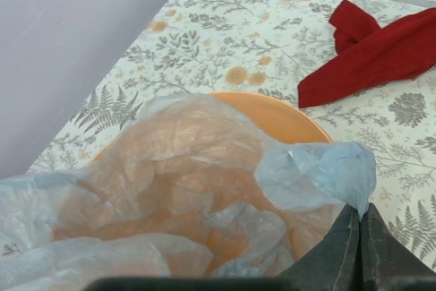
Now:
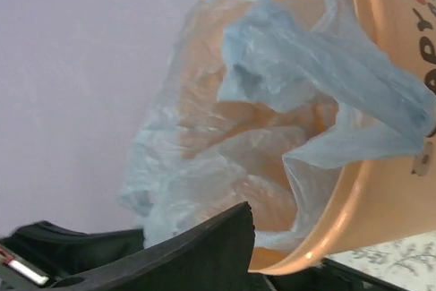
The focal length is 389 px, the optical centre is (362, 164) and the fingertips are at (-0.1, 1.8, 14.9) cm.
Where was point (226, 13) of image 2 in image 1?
[211, 118]
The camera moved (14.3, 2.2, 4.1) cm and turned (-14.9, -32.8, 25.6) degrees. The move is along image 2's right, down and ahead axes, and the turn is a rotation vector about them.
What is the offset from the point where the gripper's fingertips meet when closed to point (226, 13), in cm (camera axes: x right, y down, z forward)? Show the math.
Same point in image 1: (211, 118)
Lens distortion: small
Without the rotation = (211, 118) rotated by (14.9, 32.8, -25.6) degrees = (406, 38)
Parallax in x = 406 - 226 = 180 px
Pixels from centre = 406 - 362 = 44 px
Depth = (focal length × move right - pixels from centre × move ahead) / parallax = (389 × 14.3 - 44 × 4.1) / 180 = (5562.7 - 180.4) / 180 = 5382.3 / 180 = 29.9 cm
Right of the camera ≈ -10.6 cm
Down from the camera ≈ -11.7 cm
Offset = (right, down, depth) - fingertips = (-10.6, -11.7, 29.9) - (-0.1, 1.8, 14.9) = (-10.5, -13.5, 15.0) cm
Between the fingers? no
